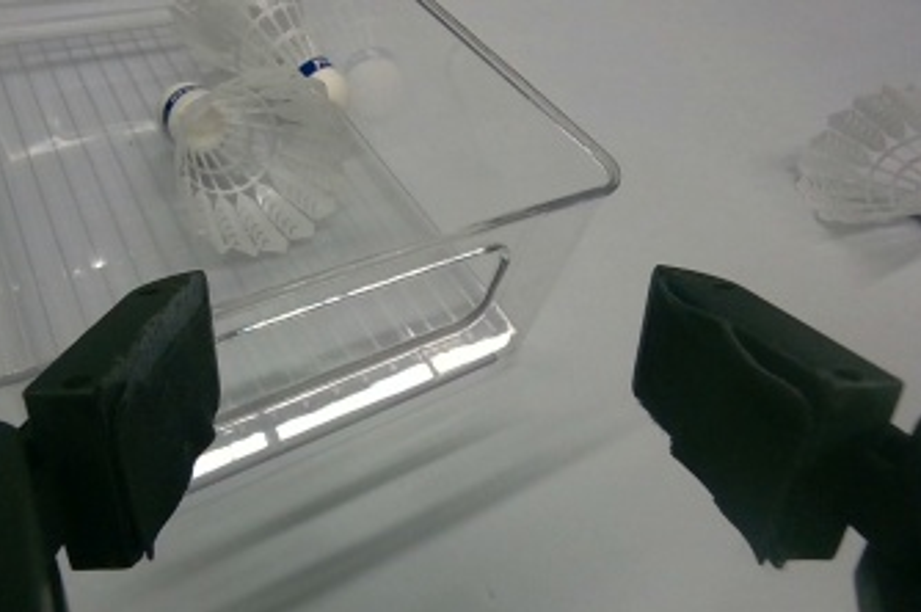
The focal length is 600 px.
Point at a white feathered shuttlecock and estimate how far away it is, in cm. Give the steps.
Location: (257, 133)
Edge pixels: (177, 178), (347, 145)
Size in pixels = √((347 - 177)² + (178 - 145)²) = 173 px
True size ≈ 6.9 cm
Distance = focal length · true size / size in pixels = 600 · 6.9 / 173 = 23.9 cm
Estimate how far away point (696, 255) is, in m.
0.26
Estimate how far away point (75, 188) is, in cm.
23.1
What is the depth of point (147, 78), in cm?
28.1
